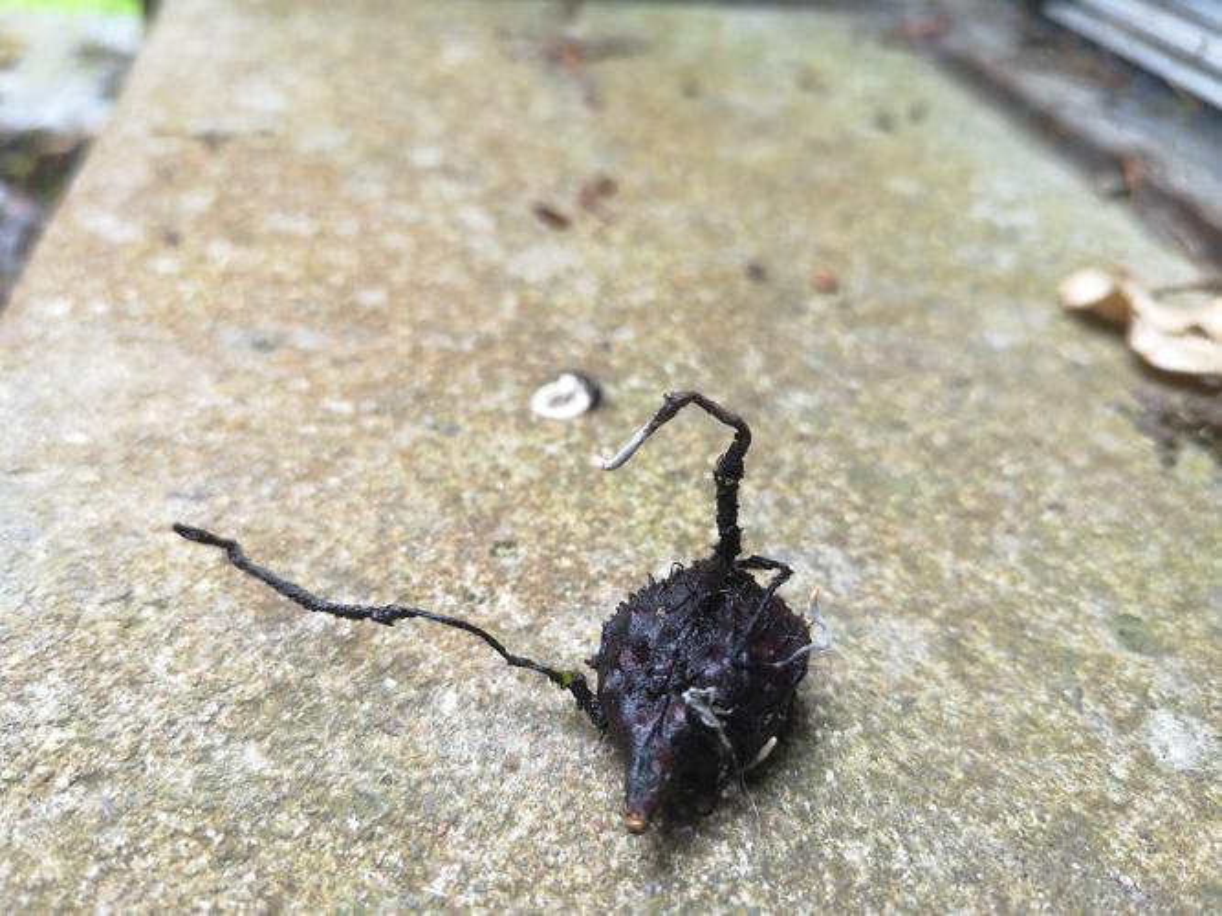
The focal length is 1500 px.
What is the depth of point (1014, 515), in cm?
15.9
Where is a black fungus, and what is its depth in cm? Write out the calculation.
Pixel: (664, 651)
Edge pixels: (174, 530), (801, 678)
Apparent span = √((801 − 174)² + (678 − 530)²) = 644 px
Actual span ≈ 5.5 cm
Depth = focal length × actual span / apparent span = 1500 × 5.5 / 644 = 12.8 cm
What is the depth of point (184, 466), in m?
0.156
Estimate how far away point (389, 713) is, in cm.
13.4
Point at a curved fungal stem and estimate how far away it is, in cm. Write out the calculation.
Pixel: (391, 616)
Edge pixels: (174, 532), (600, 708)
Apparent span = √((600 − 174)² + (708 − 532)²) = 461 px
Actual span ≈ 4.1 cm
Depth = focal length × actual span / apparent span = 1500 × 4.1 / 461 = 13.3 cm
